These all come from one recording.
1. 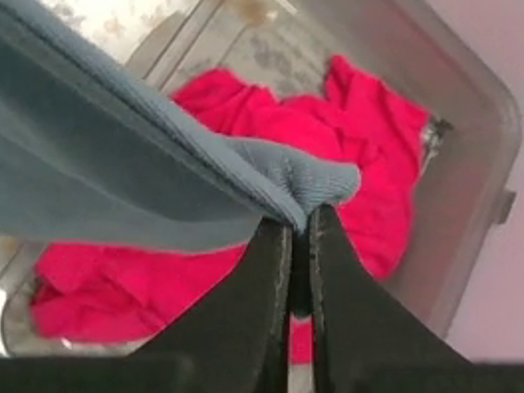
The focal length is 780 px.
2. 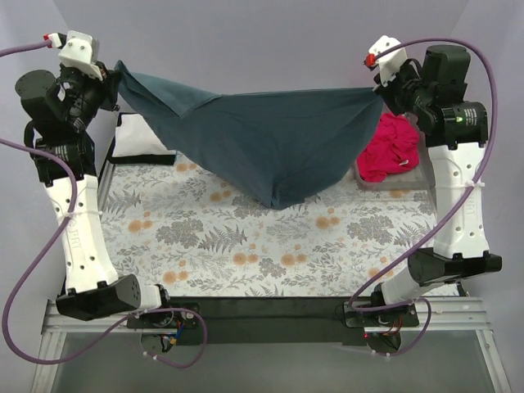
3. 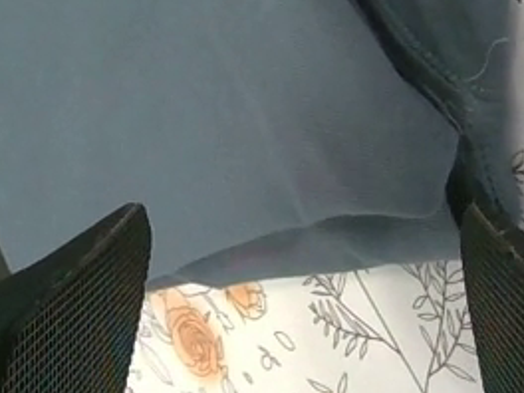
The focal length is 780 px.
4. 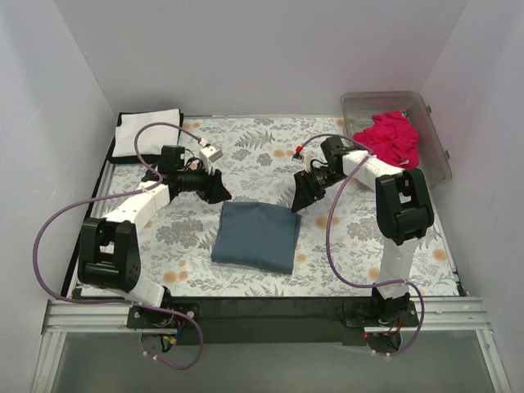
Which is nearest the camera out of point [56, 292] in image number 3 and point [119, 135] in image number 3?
point [56, 292] in image number 3
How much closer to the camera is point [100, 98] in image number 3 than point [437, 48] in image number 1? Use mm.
445
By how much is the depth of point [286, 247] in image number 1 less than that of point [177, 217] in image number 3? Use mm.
111
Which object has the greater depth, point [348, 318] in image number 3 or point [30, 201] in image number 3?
point [30, 201] in image number 3
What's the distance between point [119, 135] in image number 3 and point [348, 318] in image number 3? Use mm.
85
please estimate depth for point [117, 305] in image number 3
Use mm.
130
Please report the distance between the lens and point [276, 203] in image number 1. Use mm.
135
